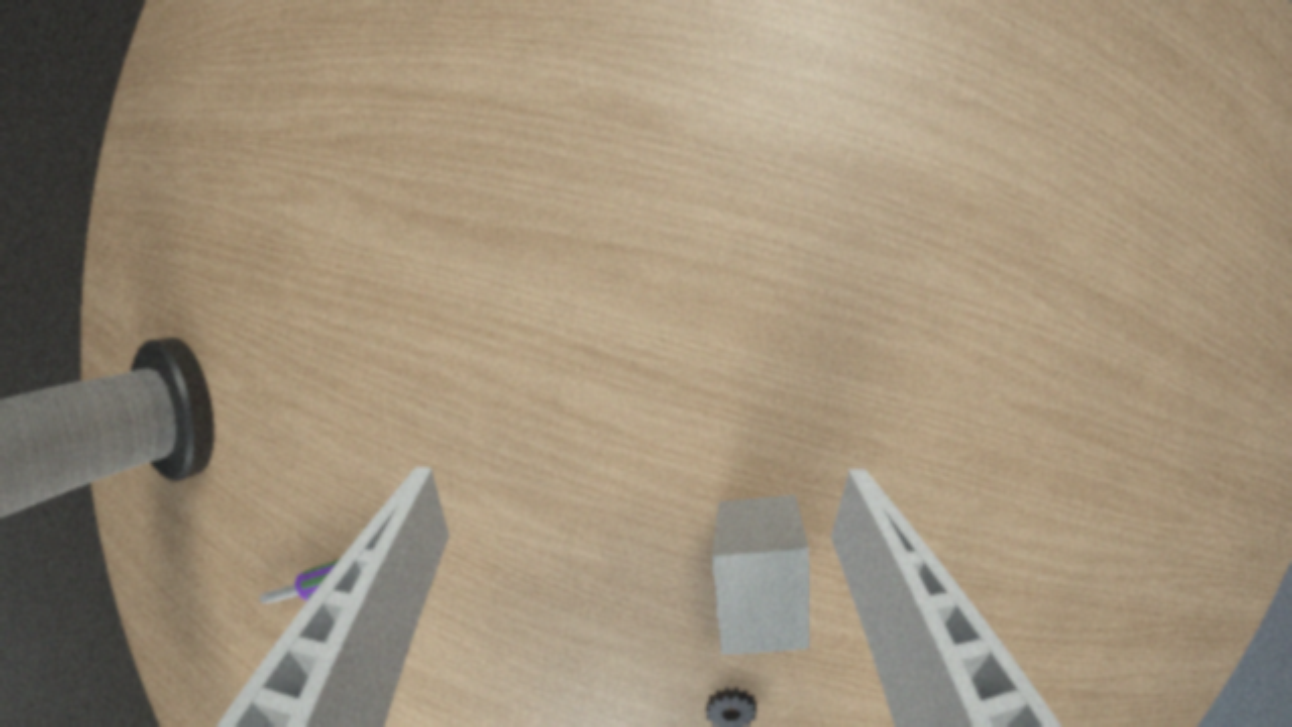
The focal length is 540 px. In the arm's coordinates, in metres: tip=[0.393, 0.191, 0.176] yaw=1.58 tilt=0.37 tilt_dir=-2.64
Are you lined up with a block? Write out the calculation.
Block: pixel (762, 576)
Where the gripper would land: (688, 405)
Gap right in the picture: about 0.028 m
Gap up in the picture: about -0.042 m
Picture right, in the arm's axes = (cos(yaw), sin(yaw)) = (cos(1.58), sin(1.58)) = (-0.009, 1.000)
Picture up, in the arm's axes = (-sin(yaw), cos(yaw)) = (-1.000, -0.009)
Move = gap right * picture right + gap up * picture up = 0.028 * (-0.009, 1.000) + (-0.042) * (-1.000, -0.009) = (0.042, 0.028) m
New position = tip + move = (0.393, 0.191) + (0.042, 0.028) = (0.435, 0.219) m
Length of the move = sqrt(0.042^2 + 0.028^2) = 0.050 m
Lined up (within 0.02 m)? 0.050 >= 0.02, so no
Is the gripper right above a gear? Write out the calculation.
Gear: pixel (731, 701)
Where the gripper would land: (688, 405)
Gap right in the picture: about 0.024 m
Gap up in the picture: about -0.131 m
Picture right, in the arm's axes = (cos(yaw), sin(yaw)) = (cos(1.58), sin(1.58)) = (-0.009, 1.000)
Picture up, in the arm's axes = (-sin(yaw), cos(yaw)) = (-1.000, -0.009)
Move = gap right * picture right + gap up * picture up = 0.024 * (-0.009, 1.000) + (-0.131) * (-1.000, -0.009) = (0.131, 0.025) m
New position = tip + move = (0.393, 0.191) + (0.131, 0.025) = (0.524, 0.216) m
Length of the move = sqrt(0.131^2 + 0.025^2) = 0.133 m
Lined up (within 0.02 m)? 0.133 >= 0.02, so no
